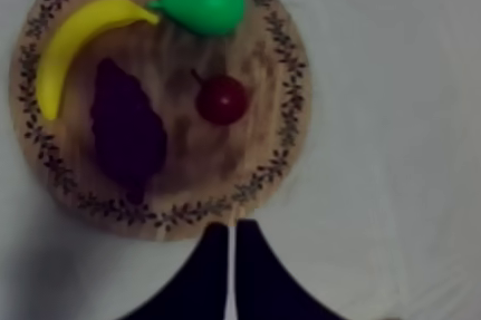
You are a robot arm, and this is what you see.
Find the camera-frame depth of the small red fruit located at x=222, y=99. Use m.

0.394 m

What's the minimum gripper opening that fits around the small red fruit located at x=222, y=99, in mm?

48 mm

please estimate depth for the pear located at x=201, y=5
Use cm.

38.3 cm

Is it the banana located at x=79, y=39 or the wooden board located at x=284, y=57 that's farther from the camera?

the wooden board

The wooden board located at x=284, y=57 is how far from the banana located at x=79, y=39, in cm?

20.8 cm

